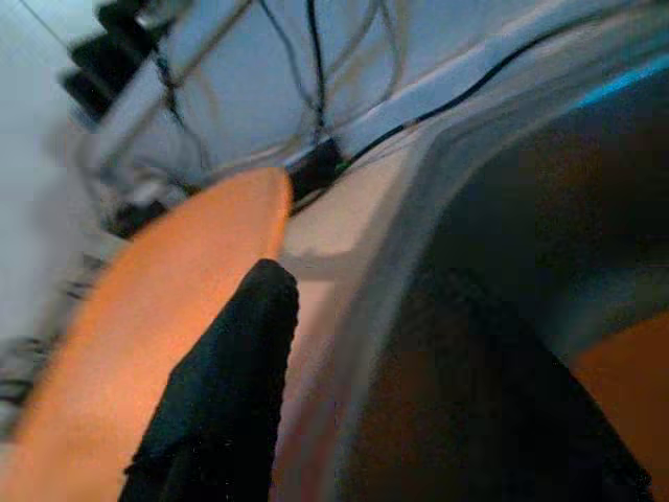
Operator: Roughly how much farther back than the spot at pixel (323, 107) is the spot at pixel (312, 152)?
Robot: 2.5in
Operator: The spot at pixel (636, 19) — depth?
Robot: 11.0in
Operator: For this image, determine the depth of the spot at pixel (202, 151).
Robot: 23.5in
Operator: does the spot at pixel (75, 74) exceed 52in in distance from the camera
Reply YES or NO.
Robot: NO
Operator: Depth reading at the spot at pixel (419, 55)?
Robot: 15.1in
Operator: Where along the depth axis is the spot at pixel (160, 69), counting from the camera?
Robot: 18.3in
